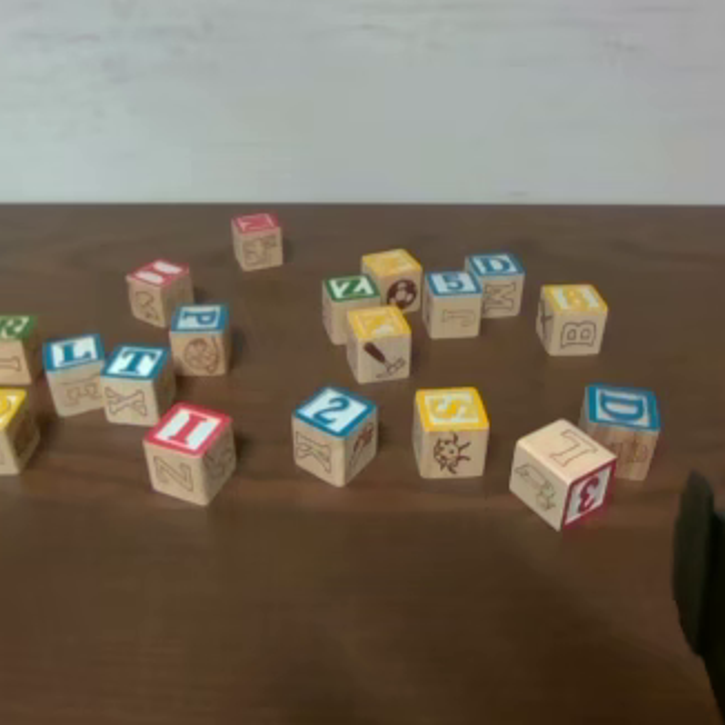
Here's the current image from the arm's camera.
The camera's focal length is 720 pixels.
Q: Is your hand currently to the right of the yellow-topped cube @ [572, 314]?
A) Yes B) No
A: B
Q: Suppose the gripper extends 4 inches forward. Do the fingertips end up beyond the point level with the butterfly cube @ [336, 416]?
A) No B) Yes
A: A
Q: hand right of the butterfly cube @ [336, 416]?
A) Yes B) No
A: B
